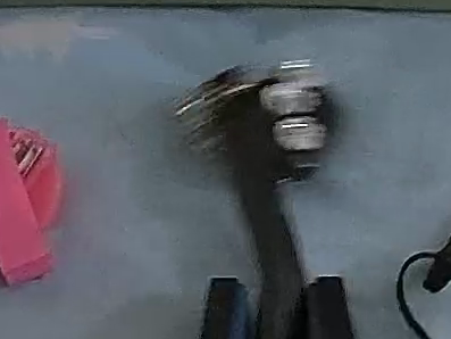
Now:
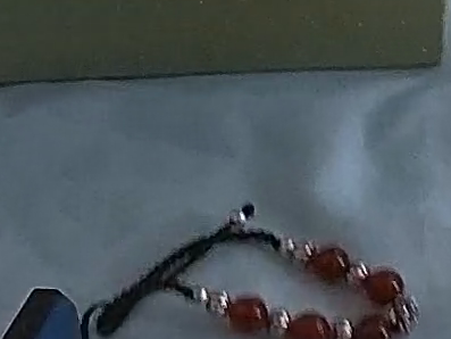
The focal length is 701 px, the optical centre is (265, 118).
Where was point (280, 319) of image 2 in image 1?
out of view
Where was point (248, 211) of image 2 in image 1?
out of view
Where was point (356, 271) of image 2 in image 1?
out of view
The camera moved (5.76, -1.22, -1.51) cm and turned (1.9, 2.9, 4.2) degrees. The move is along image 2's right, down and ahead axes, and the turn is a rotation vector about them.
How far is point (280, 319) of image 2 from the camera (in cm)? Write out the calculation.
Match in image 1: out of view, so can't triangulate
Estimated depth ≈ 13.1 cm
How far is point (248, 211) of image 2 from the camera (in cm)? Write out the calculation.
Match in image 1: out of view, so can't triangulate
Estimated depth ≈ 14.9 cm
